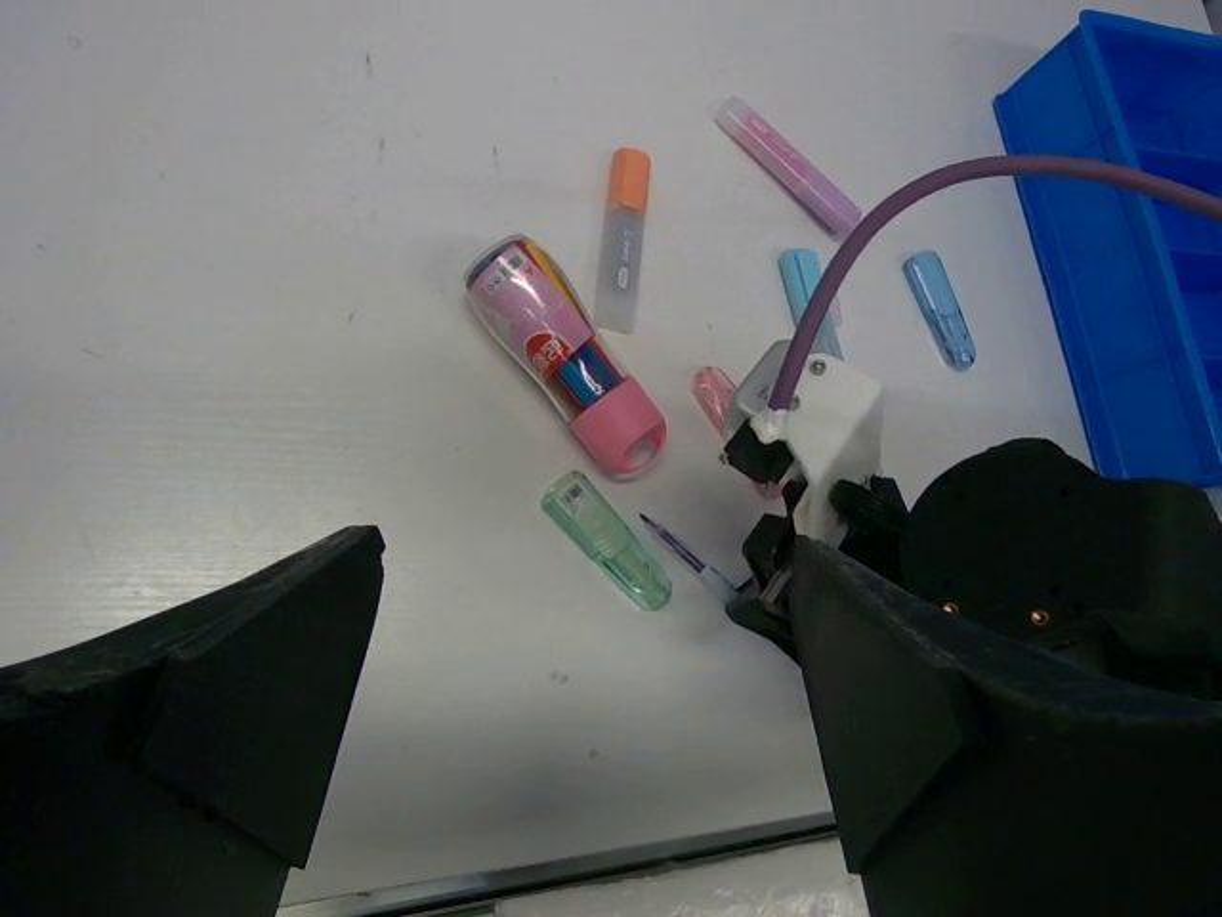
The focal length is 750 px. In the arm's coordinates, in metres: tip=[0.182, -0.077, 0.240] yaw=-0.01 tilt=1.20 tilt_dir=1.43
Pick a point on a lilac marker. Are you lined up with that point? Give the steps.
Lilac marker: at (736, 115)
Where the gripper would land if it went straight down: (437, 632)
Offset right in the picture ≈ 0.164 m
Offset up in the picture ≈ 0.337 m
Picture right, in the arm's axes = (cos(yaw), sin(yaw)) = (cos(-0.01), sin(-0.01)) = (1.000, -0.010)
Picture up, in the arm's axes = (-sin(yaw), cos(yaw)) = (0.010, 1.000)
Move = offset right × picture right + offset up × picture up = 0.164 × (1.000, -0.010) + 0.337 × (0.010, 1.000) = (0.167, 0.335) m
Target = tip + move = (0.182, -0.077) + (0.167, 0.335) = (0.349, 0.258) m
Length of the move = √(0.167² + 0.335²) = 0.374 m
Lined up (within 0.02 m)? 0.374 ≥ 0.02, so no
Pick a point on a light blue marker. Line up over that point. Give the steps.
Light blue marker: at (799, 266)
Where the gripper would land if it went straight down: (437, 632)
Offset right in the picture ≈ 0.203 m
Offset up in the picture ≈ 0.230 m
Picture right, in the arm's axes = (cos(yaw), sin(yaw)) = (cos(-0.01), sin(-0.01)) = (1.000, -0.010)
Picture up, in the arm's axes = (-sin(yaw), cos(yaw)) = (0.010, 1.000)
Move = offset right × picture right + offset up × picture up = 0.203 × (1.000, -0.010) + 0.230 × (0.010, 1.000) = (0.205, 0.228) m
Target = tip + move = (0.182, -0.077) + (0.205, 0.228) = (0.387, 0.151) m
Length of the move = √(0.205² + 0.228²) = 0.307 m
Lined up to begin with (within 0.02 m)? 0.307 ≥ 0.02, so no
